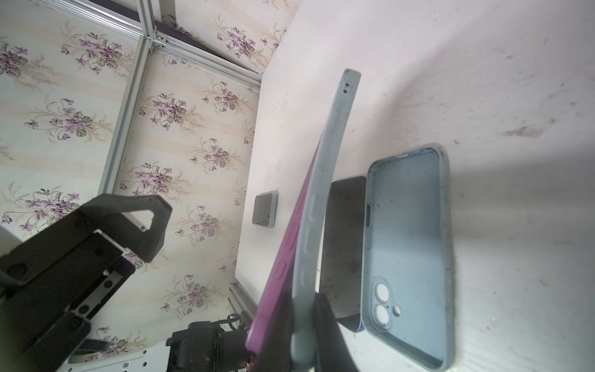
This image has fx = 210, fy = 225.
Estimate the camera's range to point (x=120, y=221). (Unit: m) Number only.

0.173

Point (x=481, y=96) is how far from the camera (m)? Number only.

0.147

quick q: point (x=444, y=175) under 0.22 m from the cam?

yes

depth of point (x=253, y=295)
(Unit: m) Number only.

0.498

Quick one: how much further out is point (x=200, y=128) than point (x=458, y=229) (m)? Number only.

0.609

